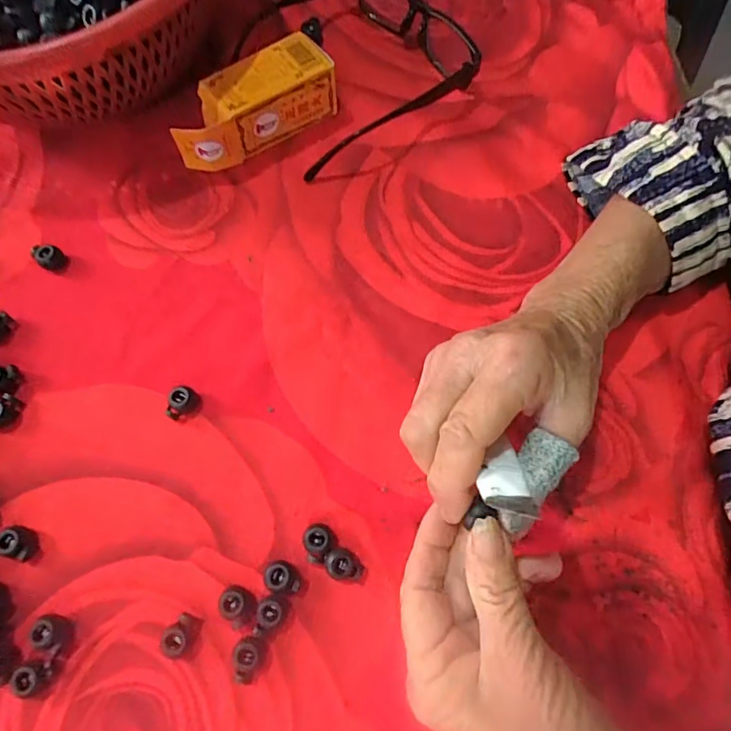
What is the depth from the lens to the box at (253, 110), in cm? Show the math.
Edges: (176, 146), (334, 63)
Actual size across the view ≈ 12.0 cm
Apparent size = √((334 - 176)² + (146 - 63)²) = 178 px
Focal length ≈ 500 px
Depth = focal length · actual size / apparent size = 500 · 12.0 / 178 = 33.7 cm
